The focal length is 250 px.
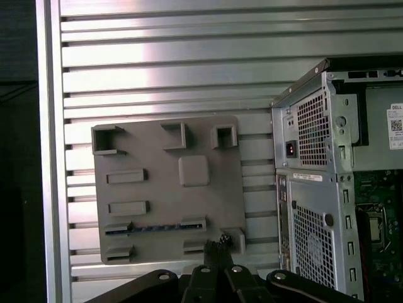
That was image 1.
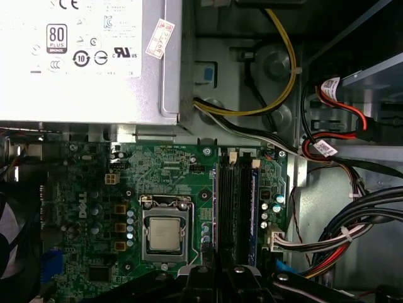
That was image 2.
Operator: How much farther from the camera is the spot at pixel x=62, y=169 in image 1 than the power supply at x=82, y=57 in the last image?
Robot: 275mm.
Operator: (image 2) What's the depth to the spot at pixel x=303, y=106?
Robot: Approximately 184mm.
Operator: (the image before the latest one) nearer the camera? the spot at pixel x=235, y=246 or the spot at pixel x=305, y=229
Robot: The spot at pixel x=305, y=229.
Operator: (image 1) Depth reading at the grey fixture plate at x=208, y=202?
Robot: Approximately 373mm.
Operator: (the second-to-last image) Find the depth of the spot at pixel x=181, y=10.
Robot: Approximately 387mm.
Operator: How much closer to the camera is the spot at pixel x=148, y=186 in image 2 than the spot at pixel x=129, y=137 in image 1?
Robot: 127mm.
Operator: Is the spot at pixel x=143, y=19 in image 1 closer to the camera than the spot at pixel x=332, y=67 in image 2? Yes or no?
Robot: No.
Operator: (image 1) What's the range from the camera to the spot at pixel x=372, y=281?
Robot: Approximately 219mm.
